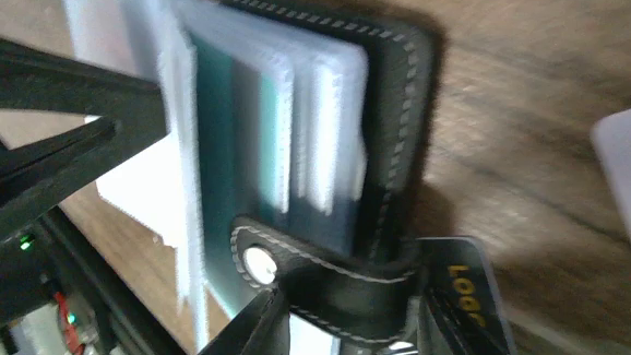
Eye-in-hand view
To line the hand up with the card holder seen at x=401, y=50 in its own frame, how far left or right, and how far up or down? To center the card holder seen at x=401, y=50 on the tool axis, the gripper moves 0.8cm right and 5.7cm up.
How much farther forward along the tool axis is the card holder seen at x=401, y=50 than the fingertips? The approach-axis offset between the TCP and the card holder seen at x=401, y=50 is 0.6cm.
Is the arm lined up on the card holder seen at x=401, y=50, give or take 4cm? no
